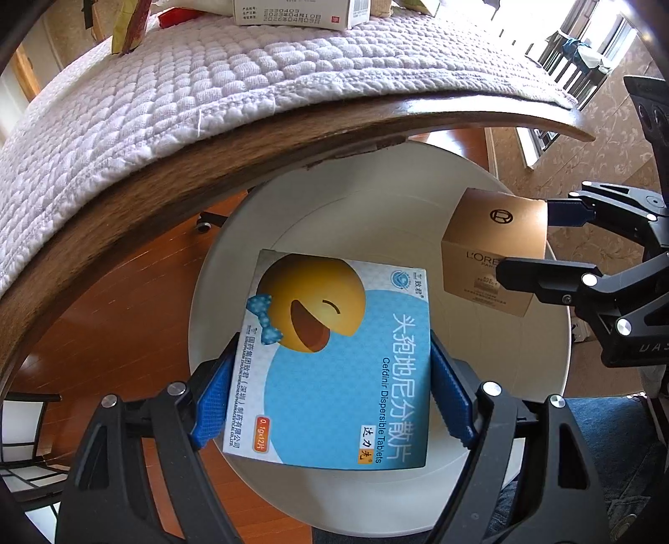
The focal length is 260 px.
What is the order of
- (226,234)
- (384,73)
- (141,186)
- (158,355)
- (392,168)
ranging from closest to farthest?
(141,186), (384,73), (226,234), (392,168), (158,355)

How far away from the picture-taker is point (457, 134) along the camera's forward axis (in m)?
1.305

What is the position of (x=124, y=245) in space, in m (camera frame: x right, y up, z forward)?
(-0.067, 0.010, 0.064)

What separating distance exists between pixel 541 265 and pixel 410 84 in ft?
0.315

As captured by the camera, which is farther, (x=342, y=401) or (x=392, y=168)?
(x=392, y=168)

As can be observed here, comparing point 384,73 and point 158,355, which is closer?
point 384,73

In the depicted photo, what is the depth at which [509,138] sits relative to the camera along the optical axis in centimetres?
105.3

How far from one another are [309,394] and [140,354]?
941 millimetres

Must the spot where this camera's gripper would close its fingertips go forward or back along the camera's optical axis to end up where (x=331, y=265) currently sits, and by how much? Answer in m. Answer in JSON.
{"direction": "back", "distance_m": 0.027}

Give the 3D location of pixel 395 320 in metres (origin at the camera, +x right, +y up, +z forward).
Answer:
(0.025, -0.018, 0.095)

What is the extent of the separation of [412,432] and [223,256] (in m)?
0.108

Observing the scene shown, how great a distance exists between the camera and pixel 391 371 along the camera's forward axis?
0.282ft

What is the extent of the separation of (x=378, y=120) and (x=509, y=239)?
0.273 feet

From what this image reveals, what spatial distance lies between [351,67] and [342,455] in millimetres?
150

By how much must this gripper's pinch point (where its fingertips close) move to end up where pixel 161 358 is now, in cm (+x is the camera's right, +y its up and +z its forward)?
(-57.7, -25.4, 58.2)

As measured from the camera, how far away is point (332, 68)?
8.2cm

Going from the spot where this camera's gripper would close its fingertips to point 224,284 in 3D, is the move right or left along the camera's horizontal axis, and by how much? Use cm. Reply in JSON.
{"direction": "left", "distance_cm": 4.9}

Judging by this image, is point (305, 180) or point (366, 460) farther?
point (305, 180)

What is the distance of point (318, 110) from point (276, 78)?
0.078 ft

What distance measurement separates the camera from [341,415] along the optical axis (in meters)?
0.078

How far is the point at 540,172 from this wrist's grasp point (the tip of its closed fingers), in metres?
1.249

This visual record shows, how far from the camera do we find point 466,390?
0.068 metres

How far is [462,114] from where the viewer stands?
0.304ft

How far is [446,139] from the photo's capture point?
4.143 ft

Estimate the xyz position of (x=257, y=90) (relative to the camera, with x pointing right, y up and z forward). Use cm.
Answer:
(-2.7, 6.7, 7.4)

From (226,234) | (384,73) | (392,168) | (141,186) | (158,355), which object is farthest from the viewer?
(158,355)

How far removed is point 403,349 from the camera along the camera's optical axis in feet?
0.295
